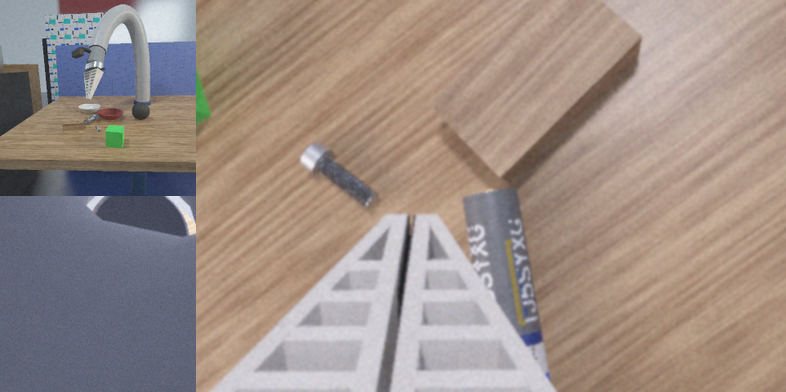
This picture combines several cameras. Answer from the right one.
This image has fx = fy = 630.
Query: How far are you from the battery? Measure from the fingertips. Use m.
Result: Around 0.076m, I'd say.
